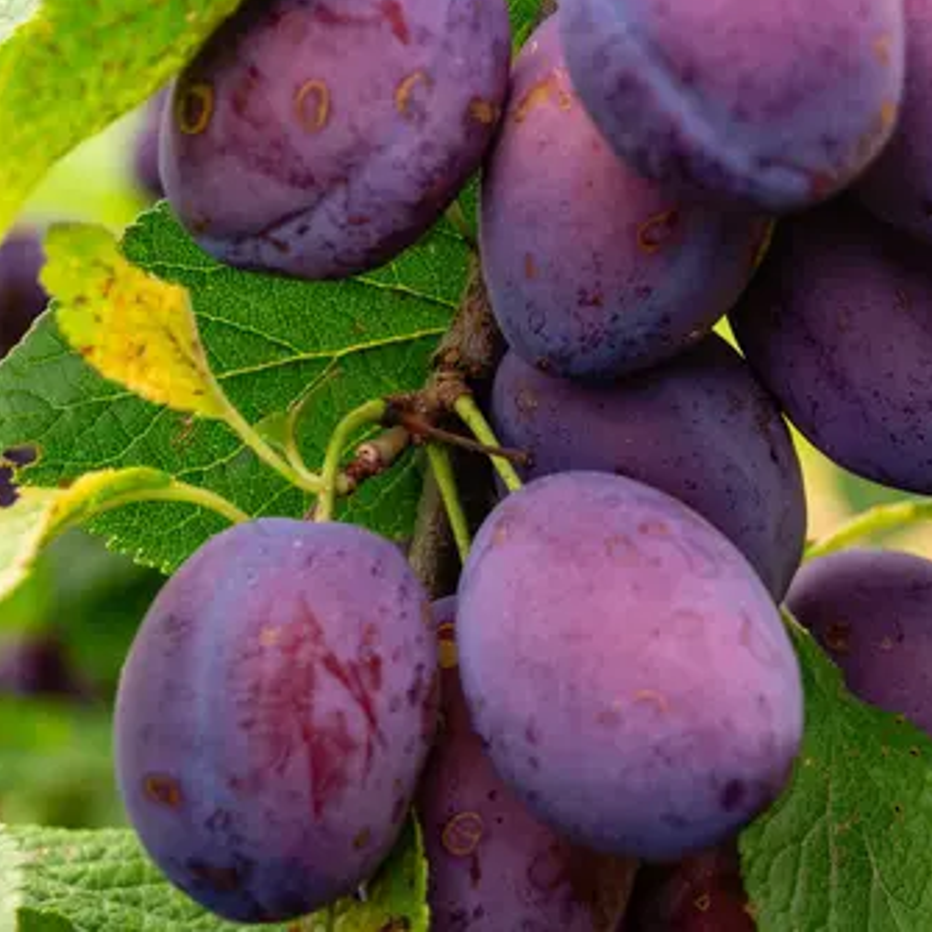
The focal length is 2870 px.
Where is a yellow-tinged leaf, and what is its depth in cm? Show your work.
Location: (129, 321)
Edges: (48, 235), (218, 418)
Apparent size = sqrt((218 - 48)^2 + (418 - 235)^2) = 250 px
Physical size ≈ 3.0 cm
Distance = focal length * physical size / apparent size = 2870 * 3.0 / 250 = 34.4 cm
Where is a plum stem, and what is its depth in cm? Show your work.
Location: (338, 454)
Edges: (315, 516), (371, 402)
Apparent size = sqrt((371 - 315)^2 + (516 - 402)^2) = 127 px
Physical size ≈ 1.5 cm
Distance = focal length * physical size / apparent size = 2870 * 1.5 / 127 = 33.9 cm
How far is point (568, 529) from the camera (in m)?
0.318
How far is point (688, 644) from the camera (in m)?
0.308
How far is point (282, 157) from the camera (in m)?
0.321
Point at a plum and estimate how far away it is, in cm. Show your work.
Location: (627, 666)
Edges: (521, 491), (727, 838)
Apparent size = sqrt((727 - 521)^2 + (838 - 491)^2) = 404 px
Physical size ≈ 4.4 cm
Distance = focal length * physical size / apparent size = 2870 * 4.4 / 404 = 31.3 cm
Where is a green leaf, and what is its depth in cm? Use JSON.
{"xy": [248, 368], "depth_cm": 37.9}
